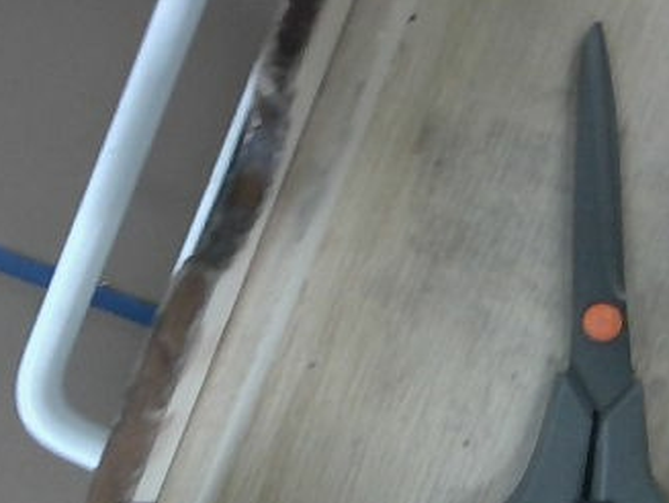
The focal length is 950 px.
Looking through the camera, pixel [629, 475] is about 0.230 m away.
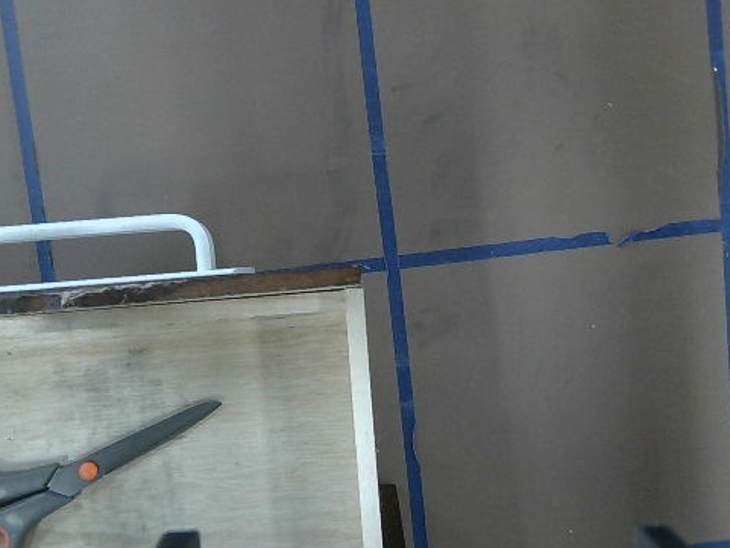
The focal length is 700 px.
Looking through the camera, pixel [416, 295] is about 0.504 m away.
